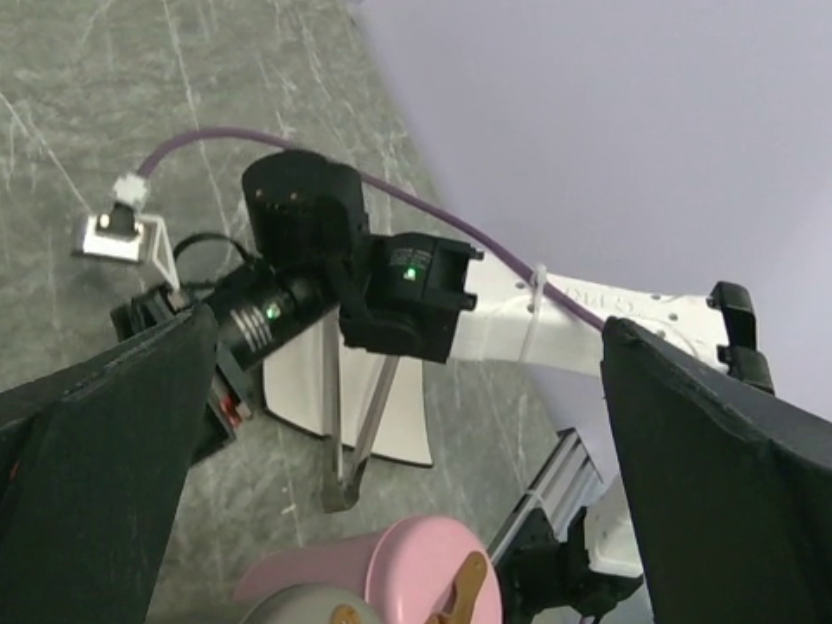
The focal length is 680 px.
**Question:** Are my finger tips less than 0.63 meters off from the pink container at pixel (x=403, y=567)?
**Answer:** yes

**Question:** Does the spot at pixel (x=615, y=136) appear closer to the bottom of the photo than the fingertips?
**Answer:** no

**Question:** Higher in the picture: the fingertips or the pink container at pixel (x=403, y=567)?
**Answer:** the fingertips

